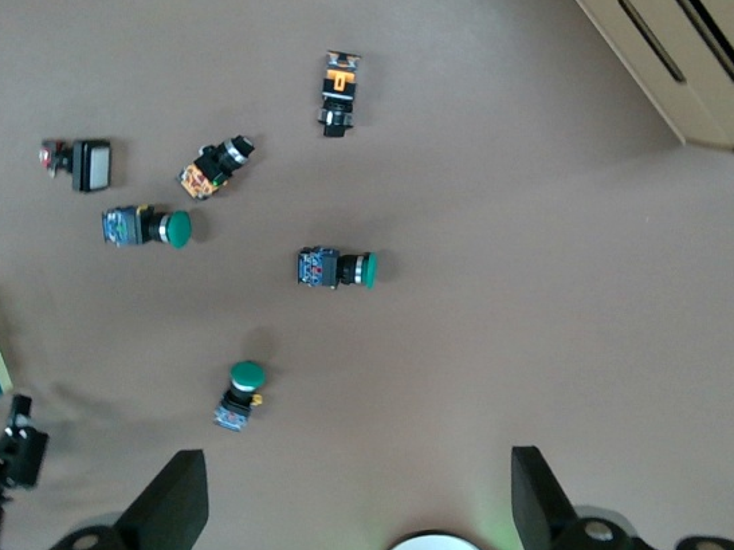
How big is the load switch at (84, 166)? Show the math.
Physical span ≈ 6.3 cm
Edge pixels: (44, 166), (110, 166)
Span in the image = 110 - 44 = 66 px
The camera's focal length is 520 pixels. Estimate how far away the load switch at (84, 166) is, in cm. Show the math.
Depth = focal length × physical span / span in the image = 520 × 6.3 / 66 = 49.6 cm
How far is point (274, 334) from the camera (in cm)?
58.8
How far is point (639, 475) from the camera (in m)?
0.652
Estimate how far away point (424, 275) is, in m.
0.564
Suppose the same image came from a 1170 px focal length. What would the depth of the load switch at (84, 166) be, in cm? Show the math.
Depth = focal length × physical span / span in the image = 1170 × 6.3 / 66 = 111.7 cm
